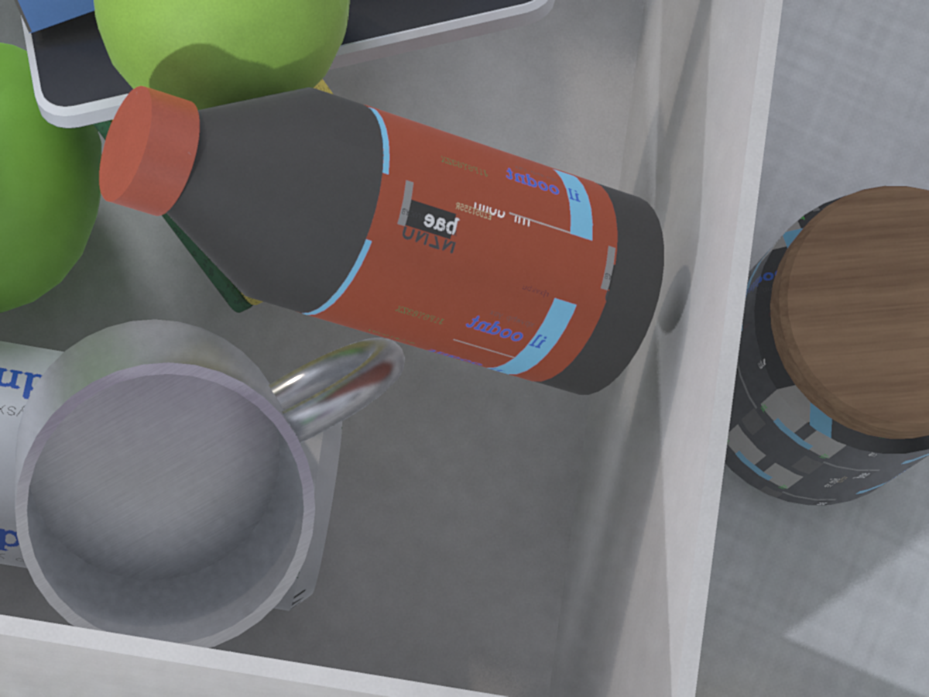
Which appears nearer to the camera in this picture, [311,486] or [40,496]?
[311,486]

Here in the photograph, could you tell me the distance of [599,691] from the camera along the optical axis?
0.810 m

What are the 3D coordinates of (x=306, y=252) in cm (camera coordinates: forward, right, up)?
(71.9, -3.9, 2.4)

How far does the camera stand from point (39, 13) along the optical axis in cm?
79.9

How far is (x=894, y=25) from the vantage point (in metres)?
0.977

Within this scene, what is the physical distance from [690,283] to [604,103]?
0.191 m

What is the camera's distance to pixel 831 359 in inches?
32.54

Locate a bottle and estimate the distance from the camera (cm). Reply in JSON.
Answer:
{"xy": [399, 229], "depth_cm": 72.5}

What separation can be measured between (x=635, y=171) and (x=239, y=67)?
0.694ft

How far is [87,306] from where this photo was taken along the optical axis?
91.7cm

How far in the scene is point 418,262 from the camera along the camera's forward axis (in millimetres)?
729

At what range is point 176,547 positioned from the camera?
0.839m

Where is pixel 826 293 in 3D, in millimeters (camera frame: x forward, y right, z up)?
(831, 104, 16)

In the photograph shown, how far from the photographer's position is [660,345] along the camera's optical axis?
807 millimetres

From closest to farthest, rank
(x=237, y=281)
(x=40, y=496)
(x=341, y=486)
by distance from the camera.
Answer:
(x=237, y=281), (x=40, y=496), (x=341, y=486)

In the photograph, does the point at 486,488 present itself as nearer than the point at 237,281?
No

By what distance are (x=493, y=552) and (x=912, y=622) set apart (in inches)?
5.42

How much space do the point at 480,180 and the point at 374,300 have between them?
1.63 inches
